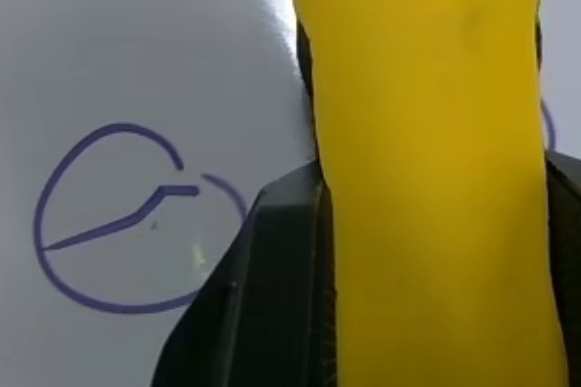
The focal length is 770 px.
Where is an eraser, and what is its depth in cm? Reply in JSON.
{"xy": [428, 180], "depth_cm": 8.9}
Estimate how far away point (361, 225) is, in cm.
8.8
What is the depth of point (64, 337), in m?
0.12
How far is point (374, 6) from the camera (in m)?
0.10
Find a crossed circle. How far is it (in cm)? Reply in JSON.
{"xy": [121, 223], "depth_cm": 12.5}
